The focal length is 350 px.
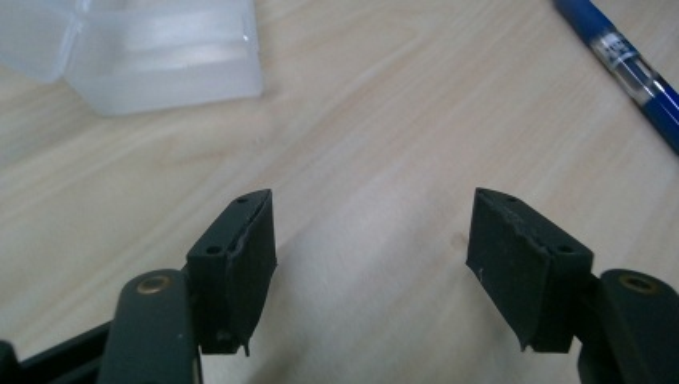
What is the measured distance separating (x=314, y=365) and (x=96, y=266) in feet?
0.257

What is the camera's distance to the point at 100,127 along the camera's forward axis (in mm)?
143

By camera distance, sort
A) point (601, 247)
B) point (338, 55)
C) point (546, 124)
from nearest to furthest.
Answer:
point (601, 247)
point (546, 124)
point (338, 55)

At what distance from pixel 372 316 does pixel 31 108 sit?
16.5 centimetres

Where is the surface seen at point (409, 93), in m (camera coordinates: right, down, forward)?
(0.031, -0.044, 0.154)

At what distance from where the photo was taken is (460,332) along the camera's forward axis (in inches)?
4.08

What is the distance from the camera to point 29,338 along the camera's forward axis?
0.103 meters

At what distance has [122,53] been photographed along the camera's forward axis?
0.165 m

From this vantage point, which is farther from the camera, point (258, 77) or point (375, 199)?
point (258, 77)

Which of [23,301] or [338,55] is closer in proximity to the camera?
[23,301]

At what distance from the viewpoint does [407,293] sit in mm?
109

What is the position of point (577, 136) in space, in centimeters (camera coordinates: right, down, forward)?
(9.8, -2.3, 14.2)

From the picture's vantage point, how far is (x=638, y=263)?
0.115 metres

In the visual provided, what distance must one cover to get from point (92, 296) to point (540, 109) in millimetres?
183

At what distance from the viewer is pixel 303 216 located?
12.3cm

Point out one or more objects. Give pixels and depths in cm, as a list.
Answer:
- pen (633,76): 15.2 cm

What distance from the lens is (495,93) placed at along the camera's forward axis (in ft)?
0.506

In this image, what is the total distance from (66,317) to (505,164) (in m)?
0.159
